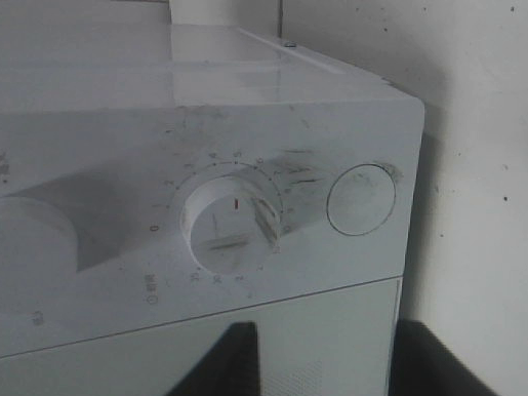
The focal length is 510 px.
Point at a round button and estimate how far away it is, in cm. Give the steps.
Position in the image: (361, 197)
Edge pixels: (334, 227), (388, 173)
Size in the image = √((388 - 334)² + (227 - 173)²) = 76 px
Real size ≈ 3.5 cm
Distance from the camera = focal length · real size / size in the image = 510 · 3.5 / 76 = 23.5 cm
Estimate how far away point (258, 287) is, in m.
0.232
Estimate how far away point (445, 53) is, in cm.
24.1
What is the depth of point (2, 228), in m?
0.164
